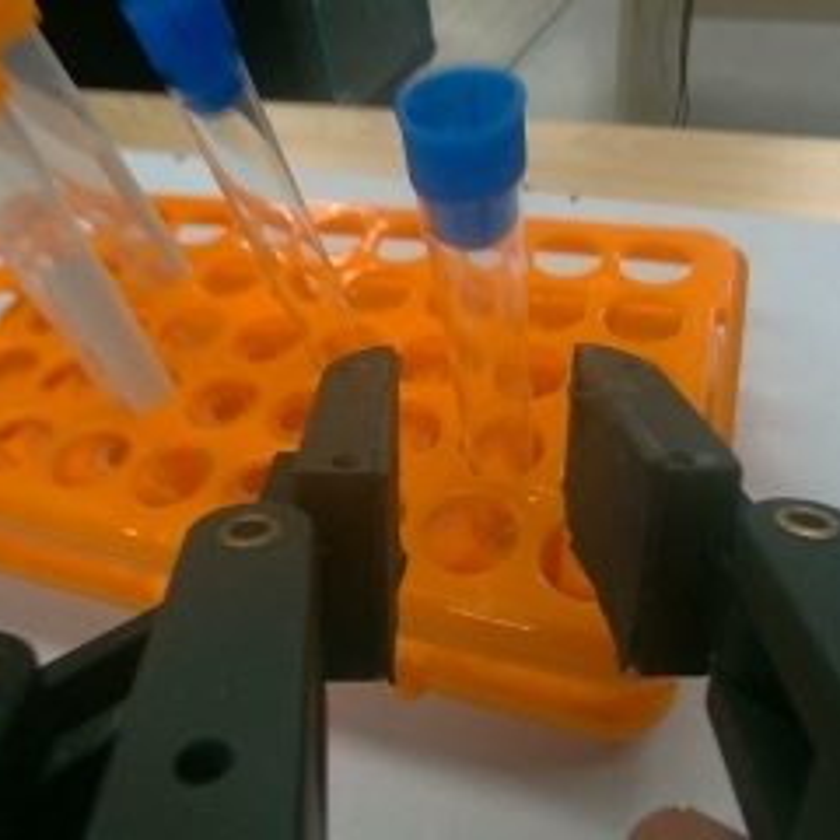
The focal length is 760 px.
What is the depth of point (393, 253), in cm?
21.9
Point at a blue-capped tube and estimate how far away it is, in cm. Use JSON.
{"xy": [274, 211], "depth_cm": 15.5}
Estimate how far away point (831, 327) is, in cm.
23.9
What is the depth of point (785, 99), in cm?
162.7
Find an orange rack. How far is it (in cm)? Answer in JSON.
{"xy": [57, 488], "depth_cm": 16.7}
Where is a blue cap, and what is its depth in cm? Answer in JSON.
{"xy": [204, 85], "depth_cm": 13.5}
